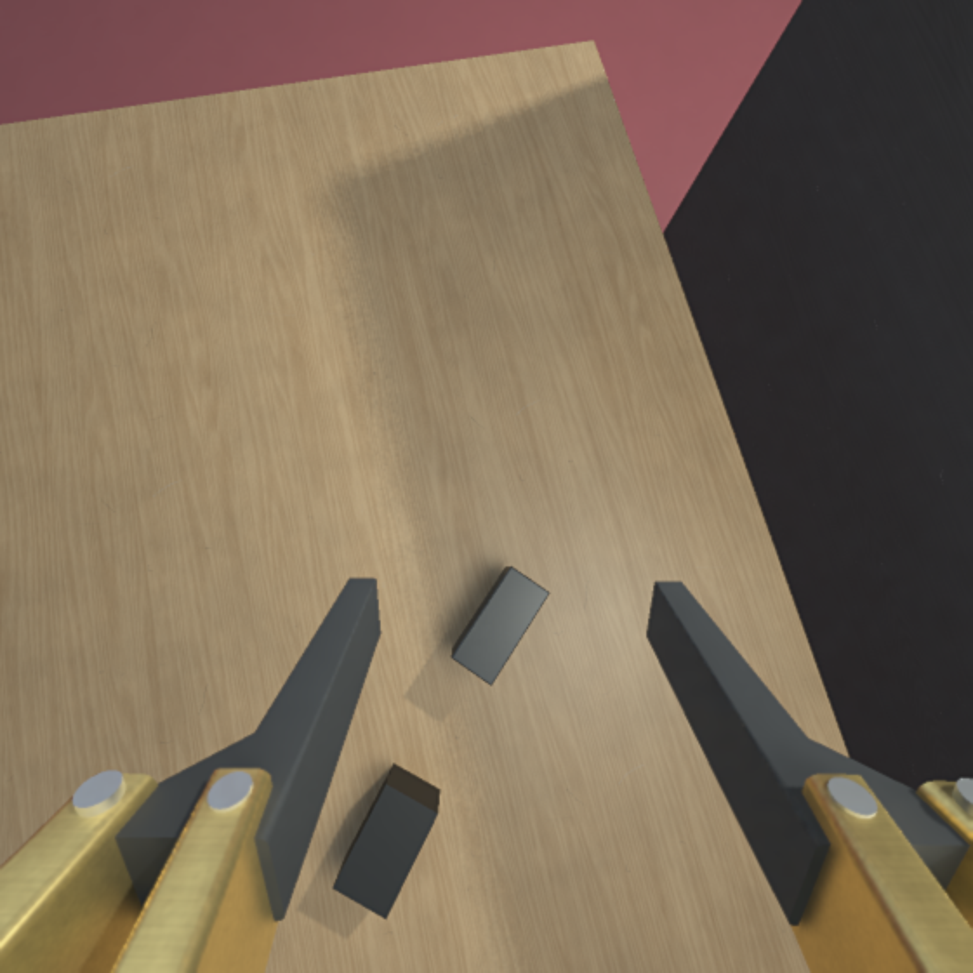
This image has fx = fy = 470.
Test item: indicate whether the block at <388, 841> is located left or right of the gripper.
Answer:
left
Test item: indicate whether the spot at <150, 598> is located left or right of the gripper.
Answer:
left
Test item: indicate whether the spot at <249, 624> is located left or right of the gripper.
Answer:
left
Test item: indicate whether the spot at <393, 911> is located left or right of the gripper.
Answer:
left
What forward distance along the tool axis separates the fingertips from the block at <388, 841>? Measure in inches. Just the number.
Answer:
5.0
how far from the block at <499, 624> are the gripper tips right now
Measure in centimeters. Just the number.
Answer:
25.0
